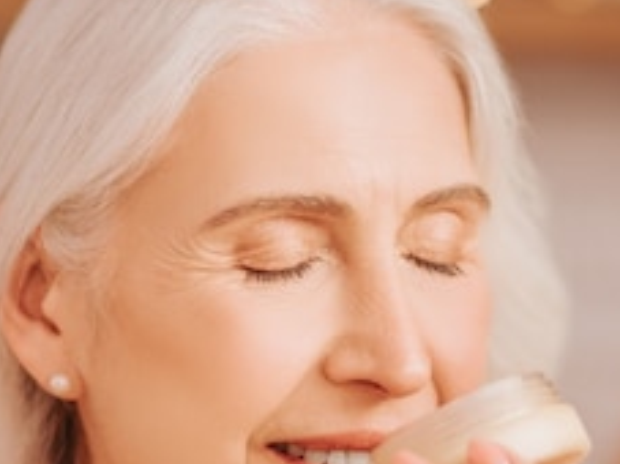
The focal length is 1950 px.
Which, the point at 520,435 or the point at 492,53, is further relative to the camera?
the point at 492,53

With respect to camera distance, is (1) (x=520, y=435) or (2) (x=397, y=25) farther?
(2) (x=397, y=25)

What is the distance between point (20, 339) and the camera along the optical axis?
1111 millimetres

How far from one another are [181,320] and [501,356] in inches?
10.9

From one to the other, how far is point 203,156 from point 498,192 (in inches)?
8.7

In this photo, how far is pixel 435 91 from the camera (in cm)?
104

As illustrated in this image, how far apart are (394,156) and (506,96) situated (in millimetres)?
150

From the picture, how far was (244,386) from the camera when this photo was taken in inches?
38.2

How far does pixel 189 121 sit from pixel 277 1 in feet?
0.25

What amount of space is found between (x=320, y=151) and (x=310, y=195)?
2 centimetres

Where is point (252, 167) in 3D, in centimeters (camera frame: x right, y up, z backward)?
(-3, 3, -99)

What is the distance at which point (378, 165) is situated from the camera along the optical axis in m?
0.98

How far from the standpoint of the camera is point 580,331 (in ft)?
7.70

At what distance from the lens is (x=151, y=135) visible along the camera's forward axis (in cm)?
101

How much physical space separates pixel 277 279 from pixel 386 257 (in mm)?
56

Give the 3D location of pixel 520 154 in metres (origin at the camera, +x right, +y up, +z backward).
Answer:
(0.13, 0.05, -1.17)

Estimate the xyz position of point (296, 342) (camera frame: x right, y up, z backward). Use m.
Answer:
(-0.01, -0.06, -0.97)

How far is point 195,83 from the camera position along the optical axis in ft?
3.29

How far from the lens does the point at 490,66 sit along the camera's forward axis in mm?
1098

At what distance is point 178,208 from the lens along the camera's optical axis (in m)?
1.01

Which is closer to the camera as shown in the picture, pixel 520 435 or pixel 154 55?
pixel 520 435
